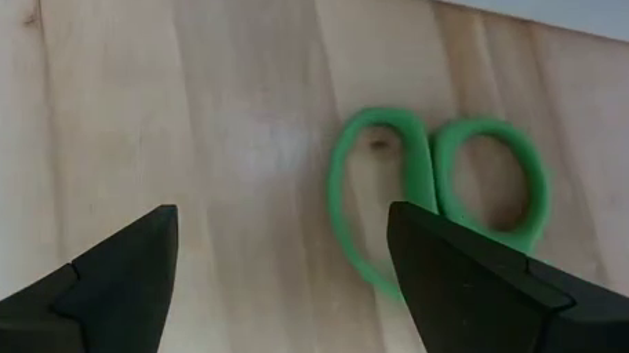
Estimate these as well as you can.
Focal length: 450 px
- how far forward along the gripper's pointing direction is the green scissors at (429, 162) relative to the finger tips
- 17 millimeters.
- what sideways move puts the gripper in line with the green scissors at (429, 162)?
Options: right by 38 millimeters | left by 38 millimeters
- right by 38 millimeters
